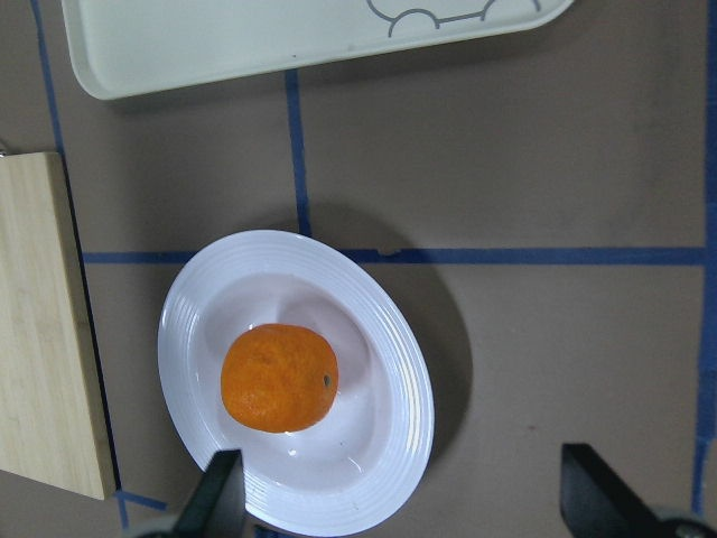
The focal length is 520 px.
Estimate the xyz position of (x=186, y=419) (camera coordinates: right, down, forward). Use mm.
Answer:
(-141, 122, 410)

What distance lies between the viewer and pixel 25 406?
52.6cm

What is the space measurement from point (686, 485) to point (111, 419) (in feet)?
1.541

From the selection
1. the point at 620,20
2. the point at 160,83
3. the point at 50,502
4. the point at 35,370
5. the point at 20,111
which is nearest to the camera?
the point at 620,20

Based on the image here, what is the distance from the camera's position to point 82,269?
0.473m

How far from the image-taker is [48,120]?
44.7 centimetres

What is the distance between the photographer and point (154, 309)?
1.449 ft

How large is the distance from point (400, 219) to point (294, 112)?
0.340 feet

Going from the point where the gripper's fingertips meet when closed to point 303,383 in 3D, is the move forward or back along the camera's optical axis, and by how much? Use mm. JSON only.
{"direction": "forward", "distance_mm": 160}

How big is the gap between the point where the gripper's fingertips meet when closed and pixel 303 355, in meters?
0.175

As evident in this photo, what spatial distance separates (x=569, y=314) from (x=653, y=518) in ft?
0.659

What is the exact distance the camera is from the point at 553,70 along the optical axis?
0.930ft

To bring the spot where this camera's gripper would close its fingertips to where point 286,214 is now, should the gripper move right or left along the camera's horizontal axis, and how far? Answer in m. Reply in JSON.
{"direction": "left", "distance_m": 0.067}

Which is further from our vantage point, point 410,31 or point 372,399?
point 372,399

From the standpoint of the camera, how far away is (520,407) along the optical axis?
32.7 cm

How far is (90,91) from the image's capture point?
405mm

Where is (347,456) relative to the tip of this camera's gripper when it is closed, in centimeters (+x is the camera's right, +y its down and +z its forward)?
(-2.3, 7.8, 21.5)

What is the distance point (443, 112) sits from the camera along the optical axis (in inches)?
12.27

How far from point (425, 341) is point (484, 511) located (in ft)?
0.405

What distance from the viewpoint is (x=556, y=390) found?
0.316 meters

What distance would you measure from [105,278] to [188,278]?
0.423 ft

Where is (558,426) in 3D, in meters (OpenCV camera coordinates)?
(0.119, 0.100, 0.320)

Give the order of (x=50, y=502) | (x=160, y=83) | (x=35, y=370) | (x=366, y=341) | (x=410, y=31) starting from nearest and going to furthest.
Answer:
1. (x=410, y=31)
2. (x=366, y=341)
3. (x=160, y=83)
4. (x=35, y=370)
5. (x=50, y=502)

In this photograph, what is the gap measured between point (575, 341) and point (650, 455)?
0.079 metres

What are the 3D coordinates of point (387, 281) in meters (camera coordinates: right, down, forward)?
(0.015, 0.011, 0.349)

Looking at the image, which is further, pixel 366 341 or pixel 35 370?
pixel 35 370

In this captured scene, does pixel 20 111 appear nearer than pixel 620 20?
No
